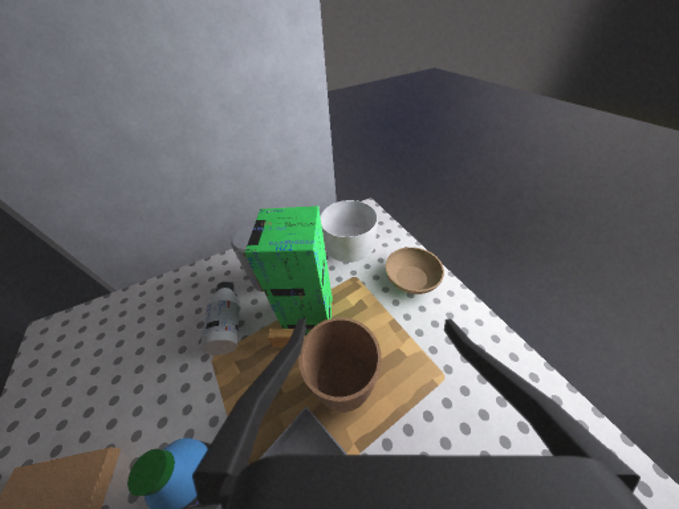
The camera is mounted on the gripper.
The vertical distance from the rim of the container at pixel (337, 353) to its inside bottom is 9 cm.
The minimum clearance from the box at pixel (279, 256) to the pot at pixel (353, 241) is 9 cm.
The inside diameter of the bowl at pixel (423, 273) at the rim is 10 cm.
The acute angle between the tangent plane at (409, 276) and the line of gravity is 90°.
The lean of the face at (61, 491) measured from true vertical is 90°.
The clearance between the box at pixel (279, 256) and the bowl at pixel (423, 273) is 11 cm.
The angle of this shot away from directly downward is 42°.
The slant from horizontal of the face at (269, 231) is 0°.
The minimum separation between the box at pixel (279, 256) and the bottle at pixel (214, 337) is 7 cm.
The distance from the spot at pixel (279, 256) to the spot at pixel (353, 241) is 23 cm.
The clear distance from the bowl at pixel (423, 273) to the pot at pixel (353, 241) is 5 cm.
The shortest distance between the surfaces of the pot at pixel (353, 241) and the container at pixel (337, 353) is 18 cm.
